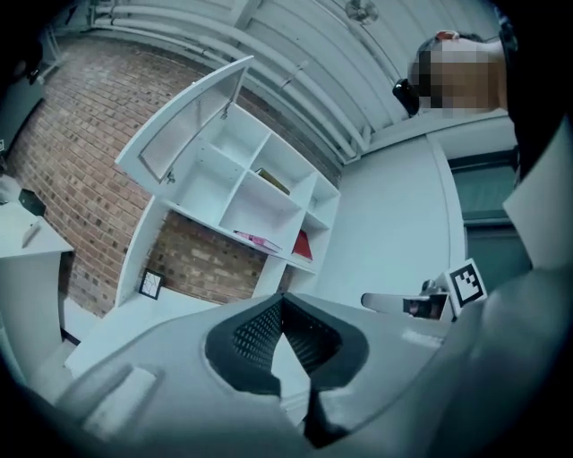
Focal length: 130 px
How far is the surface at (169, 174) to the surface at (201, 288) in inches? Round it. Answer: 27
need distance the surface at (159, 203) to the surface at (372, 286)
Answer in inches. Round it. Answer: 54
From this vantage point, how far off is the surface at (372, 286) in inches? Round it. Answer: 33
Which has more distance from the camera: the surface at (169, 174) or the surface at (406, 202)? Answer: surface at (406, 202)
